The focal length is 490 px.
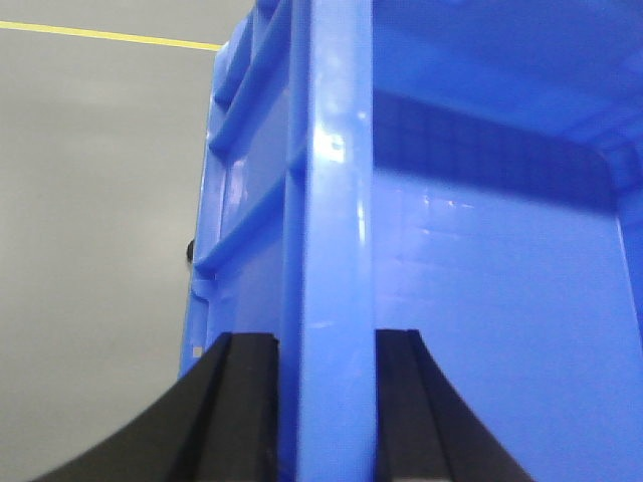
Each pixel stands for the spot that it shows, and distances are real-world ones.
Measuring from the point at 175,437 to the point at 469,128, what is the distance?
321 mm

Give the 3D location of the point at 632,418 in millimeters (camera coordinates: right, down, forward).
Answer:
(220, 136, 338)

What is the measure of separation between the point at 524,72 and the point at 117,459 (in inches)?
11.74

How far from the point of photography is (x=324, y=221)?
0.113 metres

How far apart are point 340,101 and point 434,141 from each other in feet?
0.807

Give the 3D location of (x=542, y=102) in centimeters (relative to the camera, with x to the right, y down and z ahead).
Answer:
(15.9, -7.9, 34.1)

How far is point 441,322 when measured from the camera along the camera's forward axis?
0.942ft

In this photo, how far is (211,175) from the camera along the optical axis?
271mm

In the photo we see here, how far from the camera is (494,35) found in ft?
0.945

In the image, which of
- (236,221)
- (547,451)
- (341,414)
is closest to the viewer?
(341,414)

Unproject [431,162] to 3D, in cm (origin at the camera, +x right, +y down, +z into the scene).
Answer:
(7.8, -3.6, 31.8)

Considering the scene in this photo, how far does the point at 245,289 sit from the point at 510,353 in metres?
0.197

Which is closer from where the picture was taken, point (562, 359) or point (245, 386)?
point (245, 386)

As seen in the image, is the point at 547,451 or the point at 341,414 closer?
the point at 341,414

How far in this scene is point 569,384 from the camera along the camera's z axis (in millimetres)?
326

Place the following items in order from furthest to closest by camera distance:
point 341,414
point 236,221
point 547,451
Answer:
1. point 547,451
2. point 236,221
3. point 341,414

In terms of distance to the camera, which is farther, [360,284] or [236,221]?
[236,221]

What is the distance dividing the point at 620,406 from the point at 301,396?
351 mm

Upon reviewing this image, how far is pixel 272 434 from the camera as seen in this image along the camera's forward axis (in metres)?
0.088

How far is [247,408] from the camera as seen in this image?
0.087m

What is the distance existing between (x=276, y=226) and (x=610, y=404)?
1.012 feet

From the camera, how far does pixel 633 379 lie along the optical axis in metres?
0.346

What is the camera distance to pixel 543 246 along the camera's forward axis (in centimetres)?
33.6
